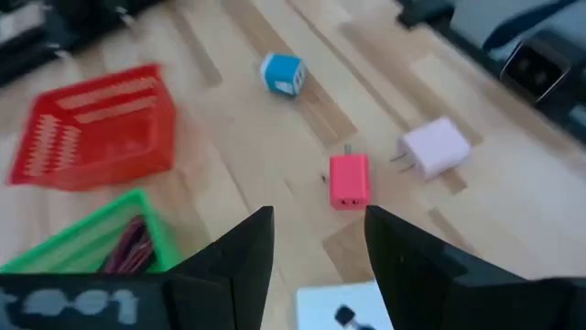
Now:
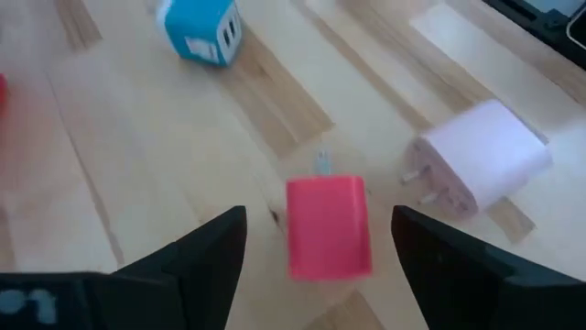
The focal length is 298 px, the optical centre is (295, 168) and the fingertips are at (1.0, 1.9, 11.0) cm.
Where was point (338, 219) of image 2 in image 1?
[354, 178]
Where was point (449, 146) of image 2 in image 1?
[414, 141]
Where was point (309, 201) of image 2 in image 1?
[341, 168]
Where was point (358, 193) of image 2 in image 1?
[363, 163]
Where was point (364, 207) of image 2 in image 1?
[366, 170]
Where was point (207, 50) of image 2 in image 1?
[286, 88]
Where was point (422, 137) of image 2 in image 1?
[402, 137]
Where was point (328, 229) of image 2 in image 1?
[348, 180]
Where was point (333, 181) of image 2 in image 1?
[352, 157]
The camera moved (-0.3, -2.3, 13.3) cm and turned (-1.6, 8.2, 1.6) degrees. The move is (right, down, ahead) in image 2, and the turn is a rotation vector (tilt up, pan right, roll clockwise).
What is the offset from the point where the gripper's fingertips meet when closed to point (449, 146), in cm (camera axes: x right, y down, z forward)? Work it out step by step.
In image 1: (414, 141)
Lens distortion: small
Without the rotation = (414, 141) rotated by (1.6, -8.2, -1.6) degrees = (366, 131)
Parallax in x = 366 - 449 = -83 px
Pixels from centre = 366 - 295 = 71 px
Depth = (focal length * move right - pixels from centre * move ahead) / parallax = (298 * (-0.3) - 71 * 13.3) / (-83) = (-89.4 - 944.3) / (-83) = -1033.7 / (-83) = 12.5 cm
Right of the camera = (x - centre x) * depth / focal length = (449 - 295) * 12.5 / 298 = 6.5 cm
Down from the camera = (y - centre y) * depth / focal length = (146 - 168) * 12.5 / 298 = -0.9 cm
Offset = (right, down, depth) - fingertips = (6.5, -0.9, 12.5) - (1.0, 1.9, 11.0) = (5.5, -2.8, 1.5) cm
If I closed now, would that point be between the fingertips? no
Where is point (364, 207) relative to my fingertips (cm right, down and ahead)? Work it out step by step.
In image 1: (366, 170)
Lens distortion: small
Without the rotation = (366, 170) rotated by (1.6, -8.2, -1.6) degrees = (322, 160)
Parallax in y = 160 - 207 = -47 px
Pixels from centre = 160 - 168 = -8 px
Depth = (focal length * move down - pixels from centre * move ahead) / parallax = (298 * (-2.3) - (-8) * 13.3) / (-47) = (-685.4 - (-106.4)) / (-47) = -579 / (-47) = 12.3 cm
Right of the camera = (x - centre x) * depth / focal length = (364 - 295) * 12.3 / 298 = 2.8 cm
Down from the camera = (y - centre y) * depth / focal length = (207 - 168) * 12.3 / 298 = 1.6 cm
Offset = (right, down, depth) - fingertips = (2.8, 1.6, 12.3) - (1.0, 1.9, 11.0) = (1.8, -0.3, 1.3) cm
If I closed now, would that point be between the fingertips? maybe
